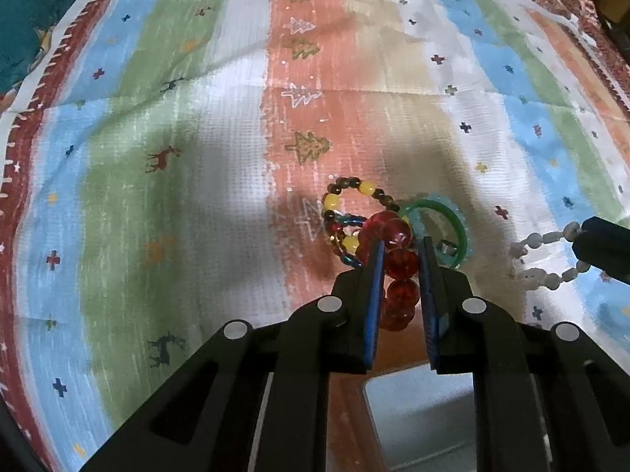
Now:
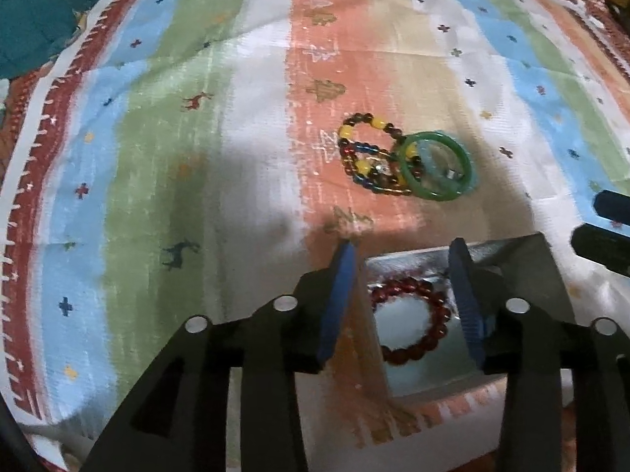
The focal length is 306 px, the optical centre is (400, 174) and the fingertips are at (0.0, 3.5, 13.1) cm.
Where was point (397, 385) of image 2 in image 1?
[393, 460]
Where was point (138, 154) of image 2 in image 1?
[106, 226]
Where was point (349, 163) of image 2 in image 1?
[336, 242]
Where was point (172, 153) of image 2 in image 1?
[141, 227]
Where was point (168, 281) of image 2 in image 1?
[158, 376]
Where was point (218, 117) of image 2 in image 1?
[187, 184]
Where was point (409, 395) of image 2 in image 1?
[403, 468]
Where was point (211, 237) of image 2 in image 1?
[195, 333]
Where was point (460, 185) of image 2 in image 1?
[454, 259]
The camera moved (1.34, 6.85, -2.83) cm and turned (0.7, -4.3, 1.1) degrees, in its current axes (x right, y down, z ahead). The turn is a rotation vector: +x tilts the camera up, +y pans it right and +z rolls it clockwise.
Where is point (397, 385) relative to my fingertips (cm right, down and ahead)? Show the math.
In image 1: (393, 460)
Lens distortion: too large to triangulate
Depth by eye ≈ 18.3 cm
Right of the camera ≈ -0.2 cm
Down from the camera ≈ 15.3 cm
From the fingertips = (right, down, depth) - fingertips = (-0.2, 15.3, 18.3) - (0.0, 3.5, 13.1) = (-0.2, 11.8, 5.2) cm
Between the fingers? no
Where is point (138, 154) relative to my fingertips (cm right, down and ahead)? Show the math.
In image 1: (106, 226)
Lens distortion: too large to triangulate
Depth by eye ≈ 20.7 cm
Right of the camera ≈ -24.6 cm
Down from the camera ≈ -1.9 cm
From the fingertips = (right, down, depth) - fingertips = (-24.6, -1.9, 20.7) - (0.0, 3.5, 13.1) = (-24.6, -5.4, 7.6) cm
Between the fingers? no
